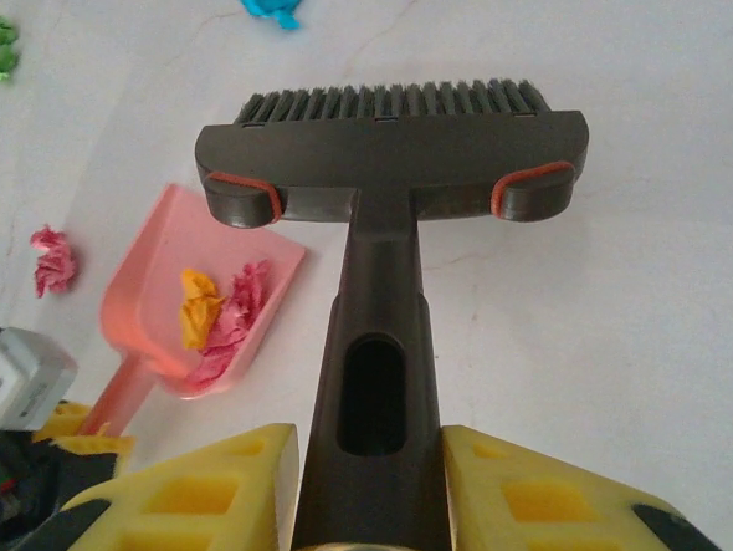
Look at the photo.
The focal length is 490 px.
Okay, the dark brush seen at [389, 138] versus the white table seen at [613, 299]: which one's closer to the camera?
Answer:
dark brush
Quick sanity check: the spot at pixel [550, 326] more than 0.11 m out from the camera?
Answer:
Yes.
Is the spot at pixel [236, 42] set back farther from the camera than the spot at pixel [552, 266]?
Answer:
Yes.
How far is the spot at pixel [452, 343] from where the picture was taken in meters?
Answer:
0.277
